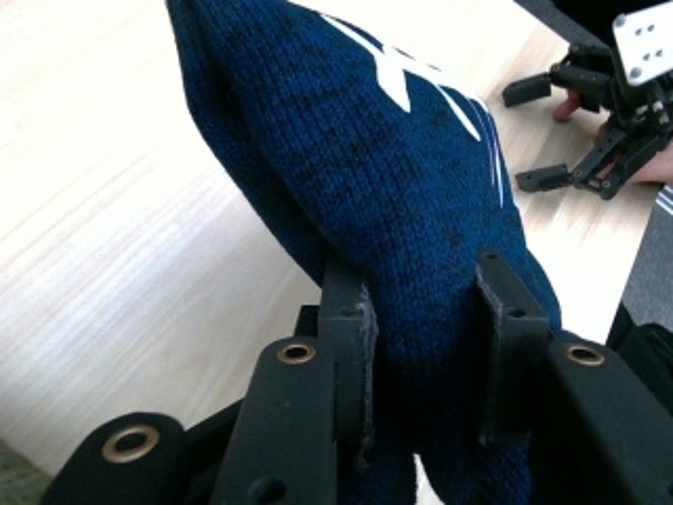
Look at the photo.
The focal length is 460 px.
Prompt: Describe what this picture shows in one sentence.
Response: A black gripper holds a dark blue knitted item with white markings over a pale wooden surface, with another black gripper device and part of a hand at the upper right.

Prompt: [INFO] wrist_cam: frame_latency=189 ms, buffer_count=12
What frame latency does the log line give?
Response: 189 ms

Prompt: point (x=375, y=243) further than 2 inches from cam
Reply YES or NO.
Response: YES

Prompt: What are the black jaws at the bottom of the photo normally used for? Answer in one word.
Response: Gripping

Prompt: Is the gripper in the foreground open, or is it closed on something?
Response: Closed on the knitted fabric

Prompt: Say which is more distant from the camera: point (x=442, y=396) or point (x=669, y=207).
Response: point (x=669, y=207)

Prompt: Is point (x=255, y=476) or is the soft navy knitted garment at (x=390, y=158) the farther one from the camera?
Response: soft navy knitted garment at (x=390, y=158)

